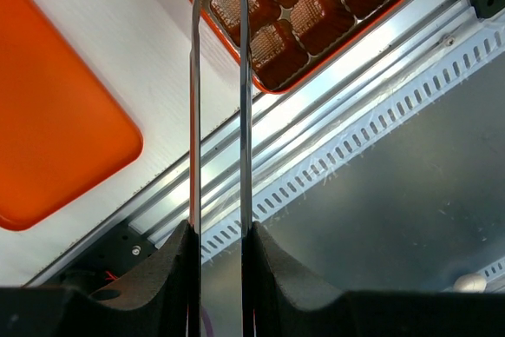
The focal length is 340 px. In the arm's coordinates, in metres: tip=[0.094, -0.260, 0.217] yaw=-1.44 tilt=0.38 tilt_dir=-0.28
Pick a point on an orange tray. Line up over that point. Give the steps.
Orange tray: at (39, 133)
Where the gripper would land: (188, 98)
Gap right in the image ≈ -0.143 m
Gap up in the image ≈ -0.027 m
Image right, in the arm's axes = (cos(yaw), sin(yaw)) = (cos(-1.44), sin(-1.44)) = (0.130, -0.991)
Image up, in the arm's axes = (-sin(yaw), cos(yaw)) = (0.991, 0.130)
Move = gap right × image right + gap up × image up = -0.143 × (0.130, -0.991) + (-0.027) × (0.991, 0.130) = (-0.045, 0.138) m
New position = tip + move = (0.094, -0.260) + (-0.045, 0.138) = (0.049, -0.122) m
Length of the move = √((-0.045)² + 0.138²) = 0.145 m
Lined up before the move (within 0.02 m)? 0.145 ≥ 0.02, so no
